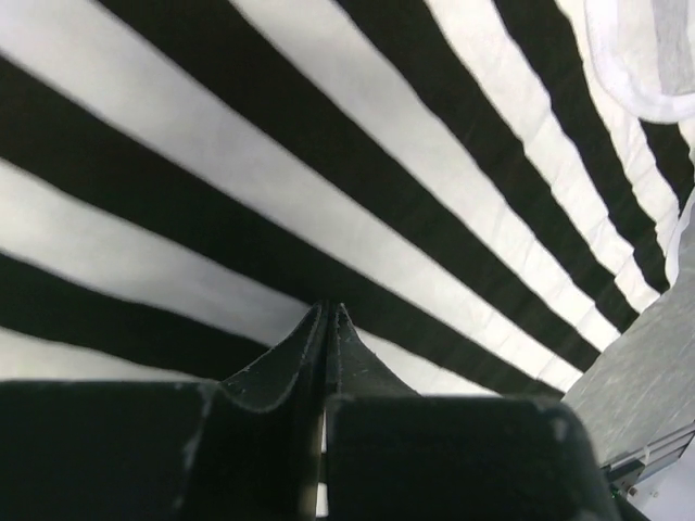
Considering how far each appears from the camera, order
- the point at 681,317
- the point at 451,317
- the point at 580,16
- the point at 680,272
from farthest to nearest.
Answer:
the point at 681,317, the point at 680,272, the point at 451,317, the point at 580,16

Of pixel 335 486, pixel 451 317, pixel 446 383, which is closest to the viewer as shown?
pixel 335 486

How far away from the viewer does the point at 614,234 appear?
9.52 inches

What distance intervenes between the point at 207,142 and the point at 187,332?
0.194 ft

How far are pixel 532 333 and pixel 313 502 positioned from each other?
0.646ft

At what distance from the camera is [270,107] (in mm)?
116

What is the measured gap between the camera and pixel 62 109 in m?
0.093

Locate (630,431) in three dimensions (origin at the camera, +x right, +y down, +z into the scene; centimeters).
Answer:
(30.2, 17.9, 44.6)

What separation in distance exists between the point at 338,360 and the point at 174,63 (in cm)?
8.0

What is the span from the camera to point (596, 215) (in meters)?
0.223

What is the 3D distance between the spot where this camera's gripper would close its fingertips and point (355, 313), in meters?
0.019

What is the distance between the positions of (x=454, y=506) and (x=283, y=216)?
111 millimetres

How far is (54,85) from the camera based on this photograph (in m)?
0.091

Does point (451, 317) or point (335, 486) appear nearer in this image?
point (335, 486)

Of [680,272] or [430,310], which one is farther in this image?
[680,272]

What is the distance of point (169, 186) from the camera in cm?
11.2

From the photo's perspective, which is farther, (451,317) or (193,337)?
(451,317)

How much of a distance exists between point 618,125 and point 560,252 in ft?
0.216

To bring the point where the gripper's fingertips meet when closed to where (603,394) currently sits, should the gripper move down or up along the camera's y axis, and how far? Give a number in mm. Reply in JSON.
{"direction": "down", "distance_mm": 92}

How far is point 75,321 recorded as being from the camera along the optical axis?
0.375 feet

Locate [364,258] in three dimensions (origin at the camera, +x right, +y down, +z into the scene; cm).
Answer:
(0.7, -0.2, 15.6)

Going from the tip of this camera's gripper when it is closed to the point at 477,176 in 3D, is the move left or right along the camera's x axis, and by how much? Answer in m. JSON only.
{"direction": "right", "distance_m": 0.057}

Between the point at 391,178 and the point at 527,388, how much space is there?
0.636 feet

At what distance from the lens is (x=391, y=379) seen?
0.083 m

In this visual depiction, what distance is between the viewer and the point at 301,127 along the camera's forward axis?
0.123 meters

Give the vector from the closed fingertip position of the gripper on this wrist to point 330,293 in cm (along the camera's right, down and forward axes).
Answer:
(0.0, -0.7, 0.6)

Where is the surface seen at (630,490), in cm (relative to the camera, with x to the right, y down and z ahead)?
(34.9, 27.8, 51.5)
